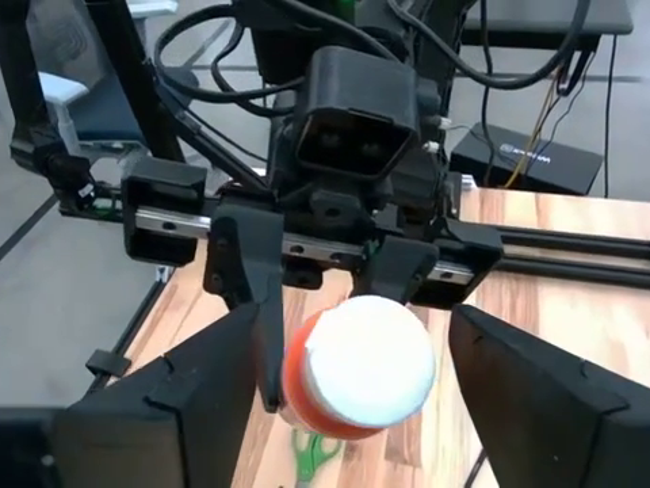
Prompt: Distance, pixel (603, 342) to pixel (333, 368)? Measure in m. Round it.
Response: 0.58 metres

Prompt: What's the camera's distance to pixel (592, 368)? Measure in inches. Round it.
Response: 3 inches

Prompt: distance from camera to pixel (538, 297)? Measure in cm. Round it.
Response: 60 centimetres

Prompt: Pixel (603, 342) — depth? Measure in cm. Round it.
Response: 54 centimetres

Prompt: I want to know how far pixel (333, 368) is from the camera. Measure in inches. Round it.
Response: 3 inches

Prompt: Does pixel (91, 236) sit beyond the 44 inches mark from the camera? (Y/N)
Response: Y

